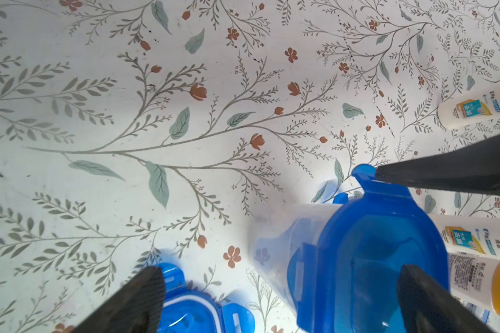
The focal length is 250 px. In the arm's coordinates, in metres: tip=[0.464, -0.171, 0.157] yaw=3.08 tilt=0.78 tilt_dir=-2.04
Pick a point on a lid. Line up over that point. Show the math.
Lid: pixel (203, 329)
Spot straight below the gripper: (226, 233)
Error right in the picture ≈ -0.015 m
Error up in the picture ≈ -0.070 m
Picture right, in the arm's axes = (cos(yaw), sin(yaw)) = (cos(3.08), sin(3.08)) = (-0.998, 0.062)
Picture up, in the arm's axes = (-sin(yaw), cos(yaw)) = (-0.062, -0.998)
Move = error right × picture right + error up × picture up = -0.015 × (-0.998, 0.062) + (-0.070) × (-0.062, -0.998) = (0.019, 0.069) m
New position = tip + move = (0.464, -0.171) + (0.019, 0.069) = (0.483, -0.102) m
Distance to move = √(0.019² + 0.069²) = 0.072 m
Already lined up (within 0.02 m)? 0.072 ≥ 0.02, so no
